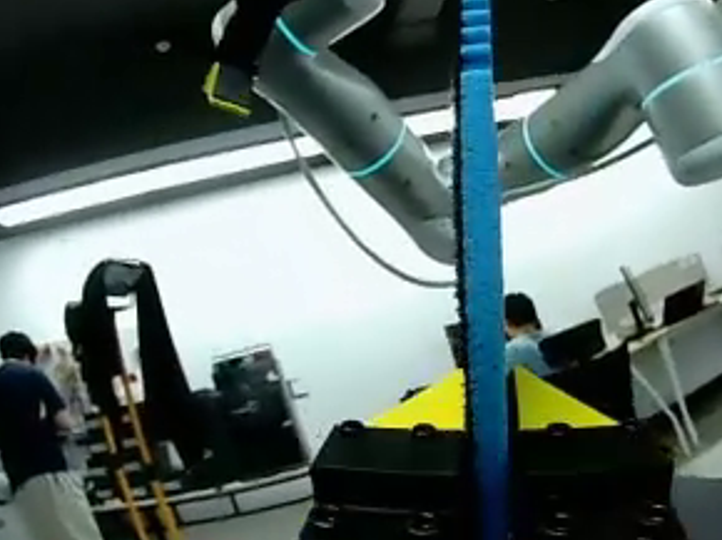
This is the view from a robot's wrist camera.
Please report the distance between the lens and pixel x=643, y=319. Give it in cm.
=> 309.7 centimetres.
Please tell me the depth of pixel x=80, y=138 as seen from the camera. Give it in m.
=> 3.022 metres.
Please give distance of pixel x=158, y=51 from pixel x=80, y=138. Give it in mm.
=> 759 millimetres.
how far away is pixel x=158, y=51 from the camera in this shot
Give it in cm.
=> 306.5 centimetres.
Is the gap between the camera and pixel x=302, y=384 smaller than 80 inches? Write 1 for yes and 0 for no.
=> 0
